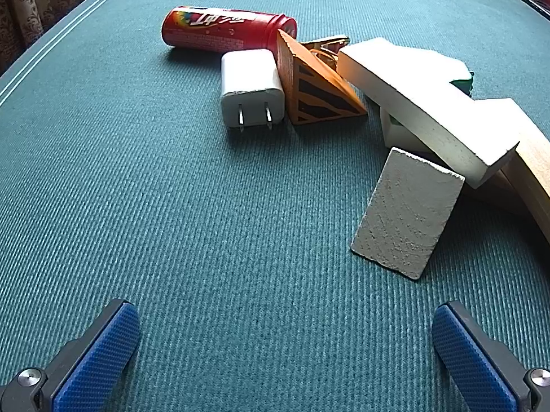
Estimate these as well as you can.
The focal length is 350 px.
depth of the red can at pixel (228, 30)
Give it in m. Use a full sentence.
The red can at pixel (228, 30) is at a depth of 0.195 m.
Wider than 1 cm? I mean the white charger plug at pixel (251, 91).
Yes
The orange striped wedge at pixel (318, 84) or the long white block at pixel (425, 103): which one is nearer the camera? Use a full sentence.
Between the orange striped wedge at pixel (318, 84) and the long white block at pixel (425, 103), the one more in the foreground is the long white block.
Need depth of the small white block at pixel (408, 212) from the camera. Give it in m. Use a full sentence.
Along the camera's viewing axis, the small white block at pixel (408, 212) is 0.119 m out.
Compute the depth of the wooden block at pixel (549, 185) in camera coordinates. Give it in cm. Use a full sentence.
The estimated depth of the wooden block at pixel (549, 185) from the camera is 11.3 cm.
